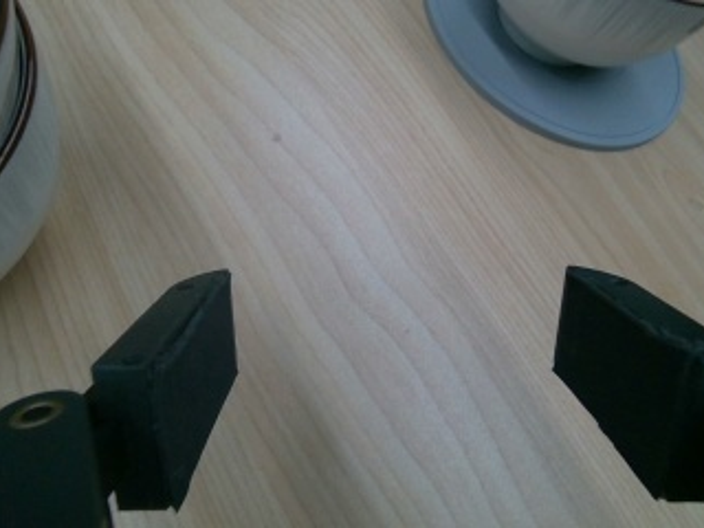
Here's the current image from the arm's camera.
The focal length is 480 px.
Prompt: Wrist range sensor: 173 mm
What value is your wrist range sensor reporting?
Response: 173 mm

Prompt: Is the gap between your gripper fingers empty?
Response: Yes, there is nothing held between them.

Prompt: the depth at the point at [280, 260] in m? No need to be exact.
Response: ~0.17 m

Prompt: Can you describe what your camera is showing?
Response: Two dark gripper fingers are open over a light wood-grain surface, with a pale bowl or cup on a blue-grey saucer at the top right and part of some pale dishware with a brown rim at the left edge.

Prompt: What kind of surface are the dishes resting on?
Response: They are on a light-coloured surface with a wood grain.

